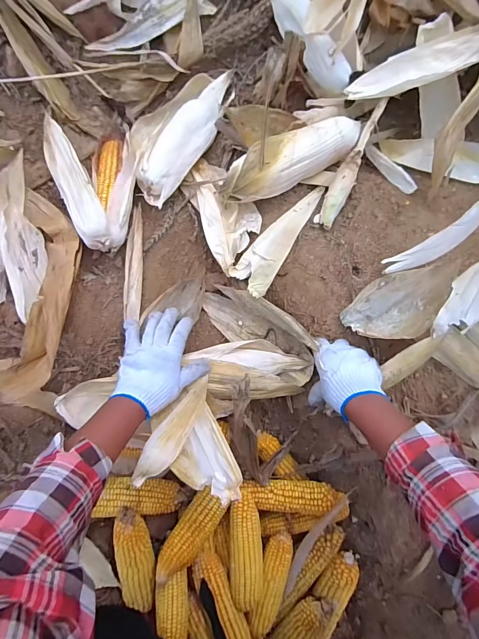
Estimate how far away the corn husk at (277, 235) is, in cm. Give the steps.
Edge pixels: (321, 186), (254, 297)
Physical size ≈ 21.1 cm
Size in the image = √((321 - 254)² + (297 - 186)²) = 130 px
Focal length ≈ 350 px
Distance = focal length · physical size / size in the image = 350 · 21.1 / 130 = 56.8 cm
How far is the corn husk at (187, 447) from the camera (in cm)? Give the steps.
Edge pixels: (198, 379), (198, 490)
Physical size ≈ 14.7 cm
Size in the image = 490 - 379 = 111 px
Distance = focal length · physical size / size in the image = 350 · 14.7 / 111 = 46.4 cm
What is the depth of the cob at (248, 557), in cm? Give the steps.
Edge pixels: (246, 485), (245, 612)
Physical size ≈ 19.1 cm
Size in the image = √((246 - 245)² + (612 - 485)²) = 127 px
Distance = focal length · physical size / size in the image = 350 · 19.1 / 127 = 52.6 cm
